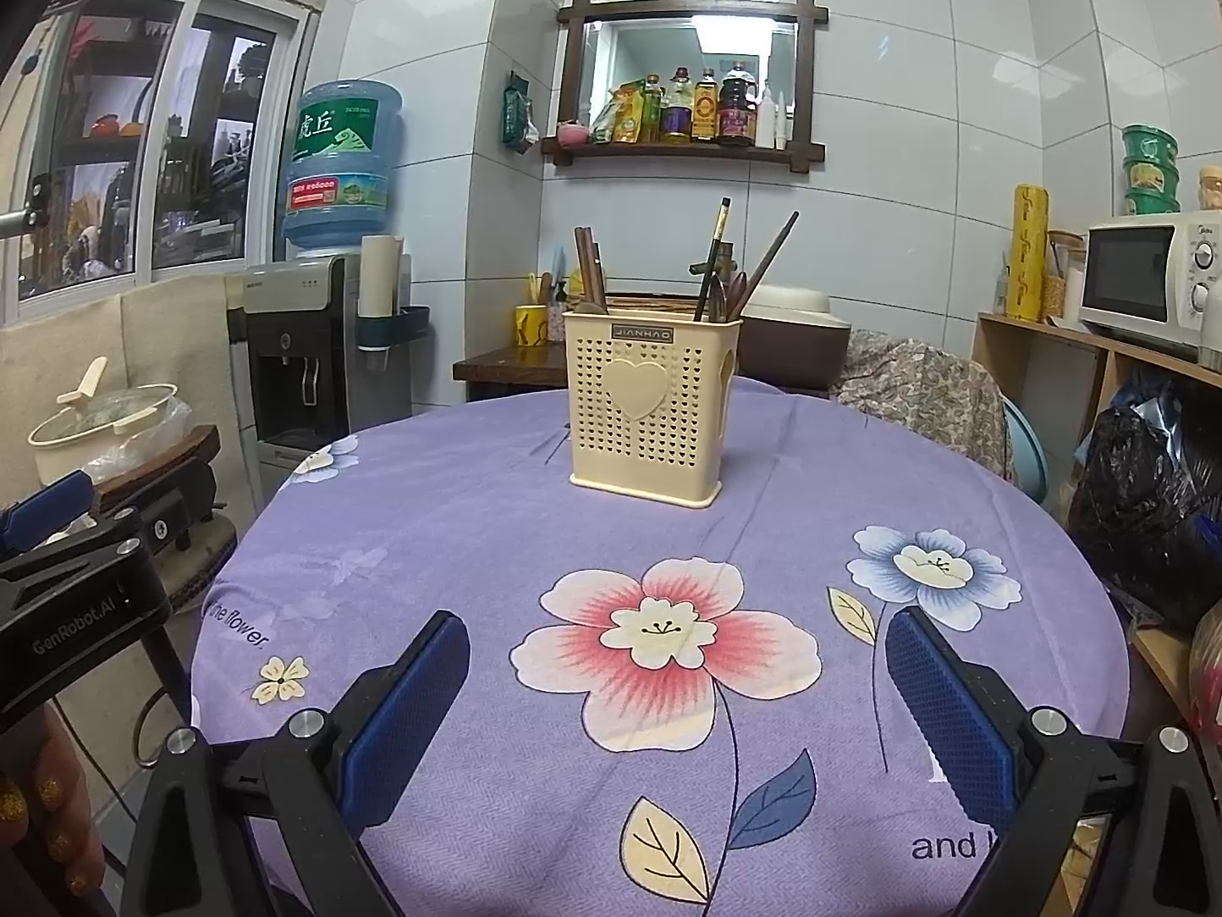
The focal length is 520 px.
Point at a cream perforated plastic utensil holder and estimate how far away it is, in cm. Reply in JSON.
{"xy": [651, 378], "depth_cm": 41.4}
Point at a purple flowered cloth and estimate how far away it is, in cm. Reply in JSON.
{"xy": [679, 776], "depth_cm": 19.2}
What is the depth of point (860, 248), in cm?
127.9
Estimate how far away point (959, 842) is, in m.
0.147
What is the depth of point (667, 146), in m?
1.176
